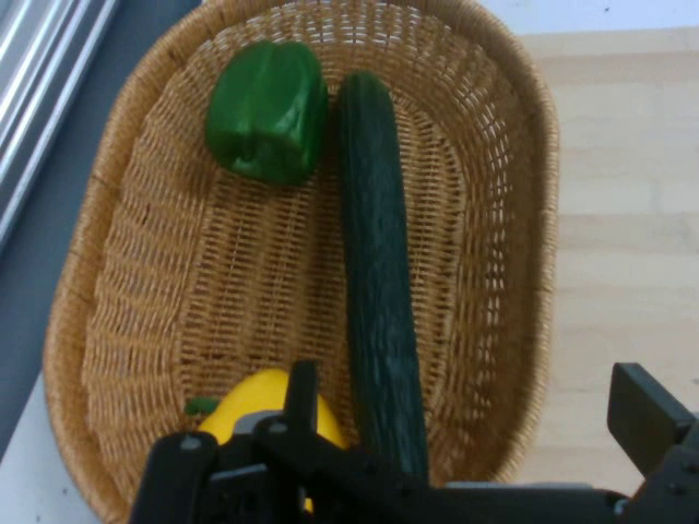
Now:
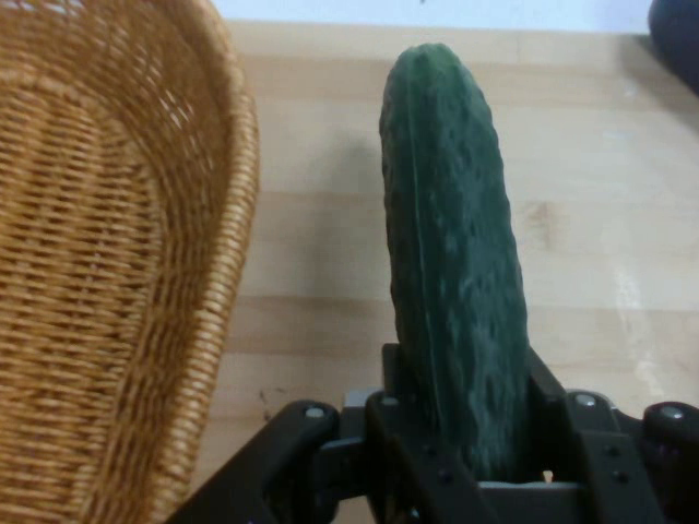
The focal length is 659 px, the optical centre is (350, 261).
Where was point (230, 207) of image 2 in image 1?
[551, 154]
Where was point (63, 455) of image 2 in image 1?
[434, 309]
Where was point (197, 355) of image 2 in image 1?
[549, 232]
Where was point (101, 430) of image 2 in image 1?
[453, 295]
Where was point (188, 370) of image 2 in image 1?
[546, 240]
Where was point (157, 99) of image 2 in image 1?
[450, 96]
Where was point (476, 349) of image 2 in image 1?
out of view
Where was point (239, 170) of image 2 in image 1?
[551, 132]
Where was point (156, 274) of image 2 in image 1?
[467, 205]
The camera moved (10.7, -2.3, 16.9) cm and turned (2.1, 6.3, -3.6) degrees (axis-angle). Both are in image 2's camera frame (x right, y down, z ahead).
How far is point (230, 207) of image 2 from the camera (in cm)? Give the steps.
Match in image 1: (551, 154)
Lens distortion: small
With the camera's turn undone = (551, 154) rotated by (-2.1, -6.3, 3.6) degrees = (479, 191)
Parallax in x = 479 - 230 = 249 px
Pixels from centre = 479 - 350 = 129 px
Depth = (focal length × move right - pixels from centre × move ahead) / parallax = (659 × 10.7 - 129 × 16.9) / 249 = (7051.3 - 2180.1) / 249 = 4871.2 / 249 = 19.6 cm
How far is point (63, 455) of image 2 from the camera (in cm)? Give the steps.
Match in image 1: (434, 309)
Lens distortion: small
With the camera's turn undone = (434, 309) rotated by (-2.1, -6.3, 3.6) degrees = (357, 336)
Parallax in x = 357 - 63 = 294 px
Pixels from centre = 357 - 350 = 7 px
Depth = (focal length × move right - pixels from centre × move ahead) / parallax = (659 × 10.7 - 7 × 16.9) / 294 = (7051.3 - 118.3) / 294 = 6933 / 294 = 23.6 cm
